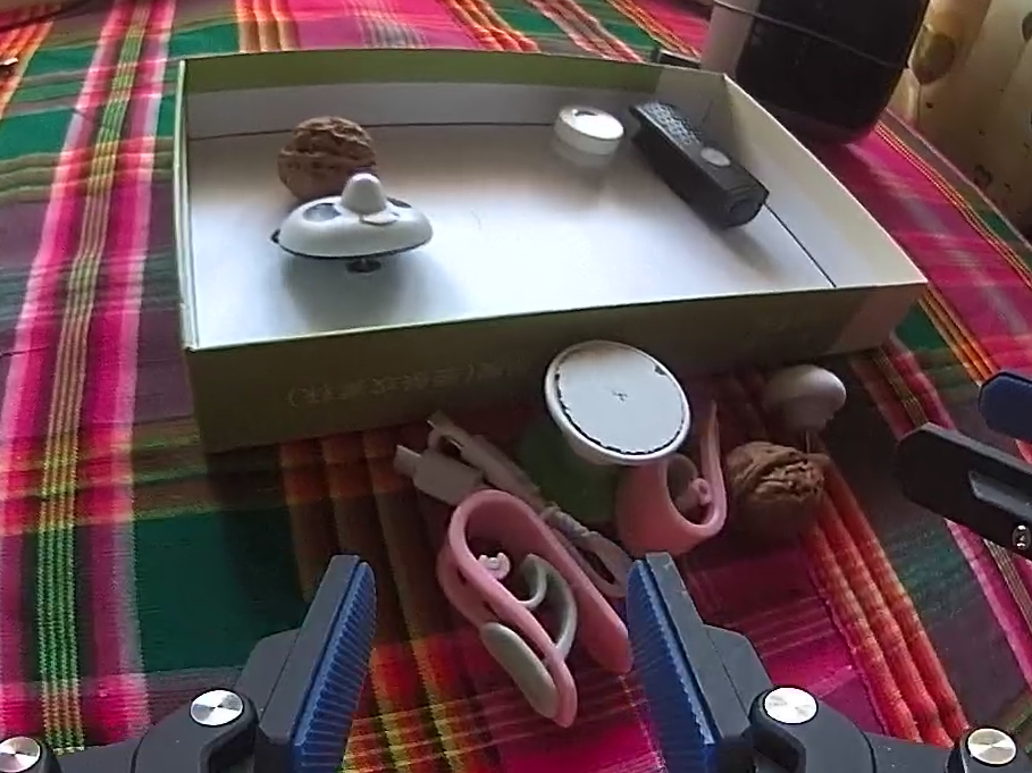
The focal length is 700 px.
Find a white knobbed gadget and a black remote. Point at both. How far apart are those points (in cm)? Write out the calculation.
White knobbed gadget: at (354, 223), depth ≈ 18.4 cm
Black remote: at (697, 161), depth ≈ 25.6 cm
Offset in the image plane ≈ 12.4 cm
Depth offset = 25.6 − 18.4 = 7.2 cm
Distance = √(offset in the image plane² + depth offset²) = √(12.4² + 7.2²) = 14.3 cm
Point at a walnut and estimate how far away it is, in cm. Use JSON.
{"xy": [325, 156], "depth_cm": 20.2}
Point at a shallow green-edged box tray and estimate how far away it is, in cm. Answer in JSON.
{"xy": [500, 366], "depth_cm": 16.4}
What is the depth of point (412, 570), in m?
0.15
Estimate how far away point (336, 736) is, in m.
0.09
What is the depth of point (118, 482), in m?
0.15
